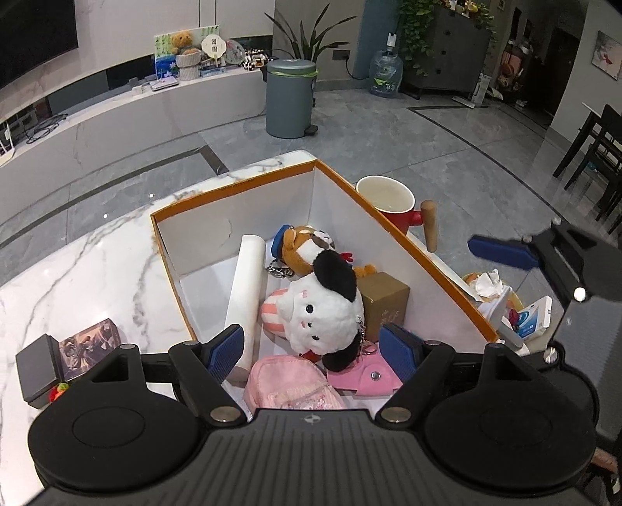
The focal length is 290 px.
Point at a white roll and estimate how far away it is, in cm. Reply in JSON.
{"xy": [249, 274], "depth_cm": 27.7}
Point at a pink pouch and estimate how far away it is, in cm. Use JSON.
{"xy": [273, 376], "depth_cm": 23.0}
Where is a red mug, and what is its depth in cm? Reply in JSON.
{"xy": [392, 197], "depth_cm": 33.3}
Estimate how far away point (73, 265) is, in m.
0.319
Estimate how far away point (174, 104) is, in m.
1.086
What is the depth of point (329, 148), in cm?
120.0
